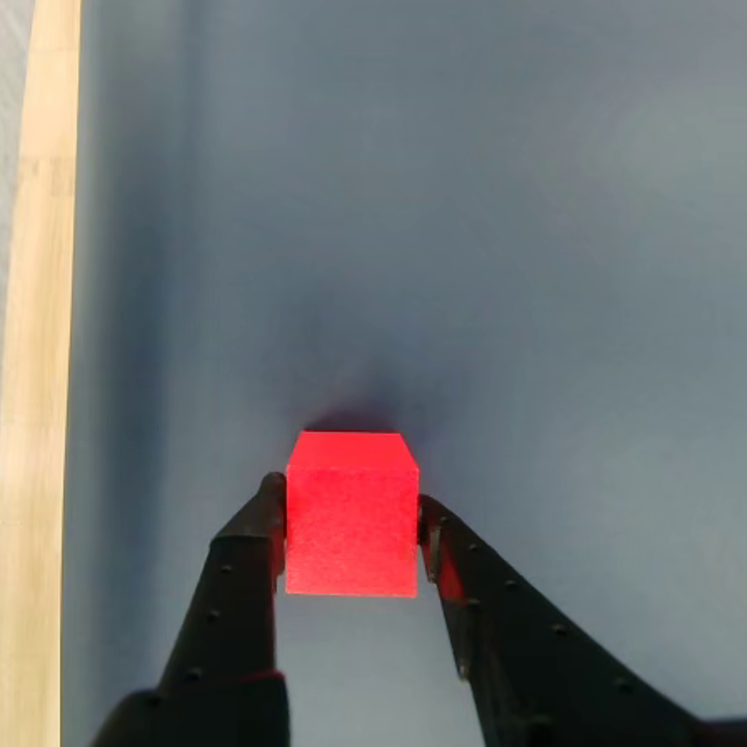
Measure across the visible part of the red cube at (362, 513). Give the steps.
Real span ~ 3.6 cm
Edges: (288, 512), (416, 515)
Span in pixels = sqrt((416 - 288)**2 + (515 - 512)**2) = 128 px
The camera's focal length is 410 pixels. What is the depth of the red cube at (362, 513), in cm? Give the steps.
Distance = focal length * real span / span in pixels = 410 * 3.6 / 128 = 11.5 cm
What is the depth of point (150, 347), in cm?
16.2
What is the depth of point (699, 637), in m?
0.16
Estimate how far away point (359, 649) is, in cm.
16.2
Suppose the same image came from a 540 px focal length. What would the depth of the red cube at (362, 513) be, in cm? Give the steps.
Distance = focal length * real span / span in pixels = 540 * 3.6 / 128 = 15.2 cm
